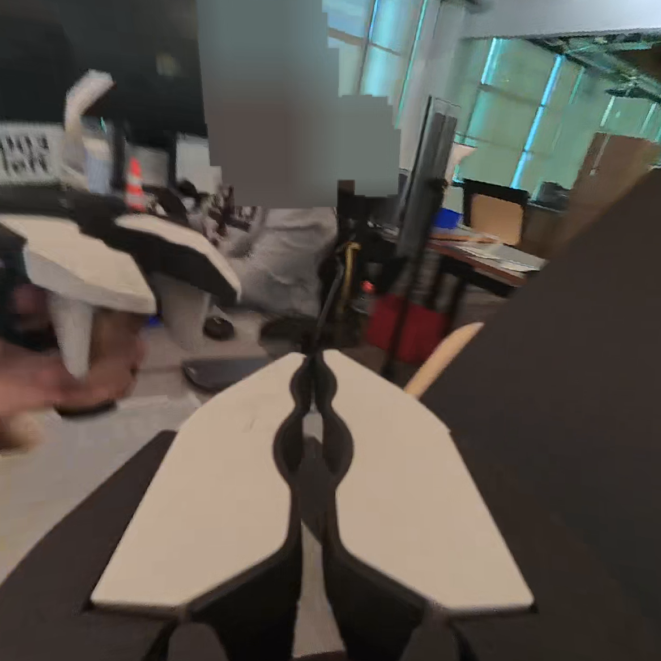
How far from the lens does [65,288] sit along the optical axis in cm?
16.5

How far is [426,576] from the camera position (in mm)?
63

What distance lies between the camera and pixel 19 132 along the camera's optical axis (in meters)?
0.236

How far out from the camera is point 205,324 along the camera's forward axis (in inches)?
41.34

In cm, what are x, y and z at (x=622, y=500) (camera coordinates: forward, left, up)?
(31.7, -20.9, -12.6)

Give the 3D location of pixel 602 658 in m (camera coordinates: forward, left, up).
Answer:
(0.053, -0.034, -0.042)

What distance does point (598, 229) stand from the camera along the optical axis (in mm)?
465

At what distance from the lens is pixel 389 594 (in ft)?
0.200

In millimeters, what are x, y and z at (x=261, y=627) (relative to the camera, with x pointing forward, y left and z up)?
(66, 11, -48)

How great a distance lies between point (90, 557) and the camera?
6.4 centimetres

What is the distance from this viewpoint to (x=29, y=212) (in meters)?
0.214

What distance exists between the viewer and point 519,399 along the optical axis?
397 mm
